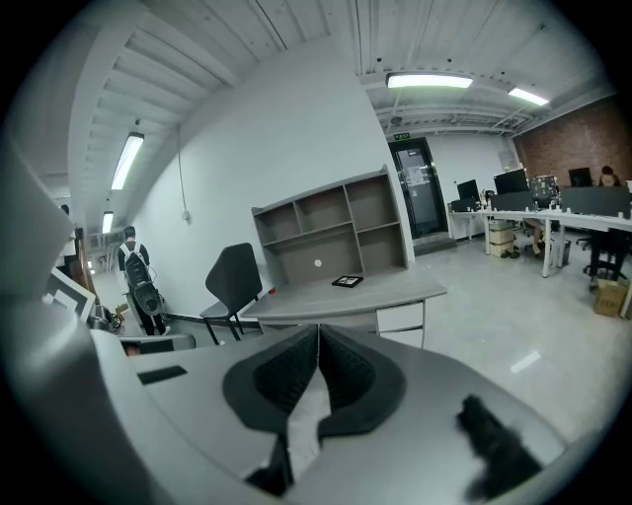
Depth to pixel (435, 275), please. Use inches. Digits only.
78.8
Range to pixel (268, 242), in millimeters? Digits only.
1053
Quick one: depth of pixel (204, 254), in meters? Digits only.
1.320
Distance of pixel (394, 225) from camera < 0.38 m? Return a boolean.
False
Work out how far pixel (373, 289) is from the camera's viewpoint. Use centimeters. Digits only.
68.9
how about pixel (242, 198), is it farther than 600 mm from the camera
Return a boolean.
True
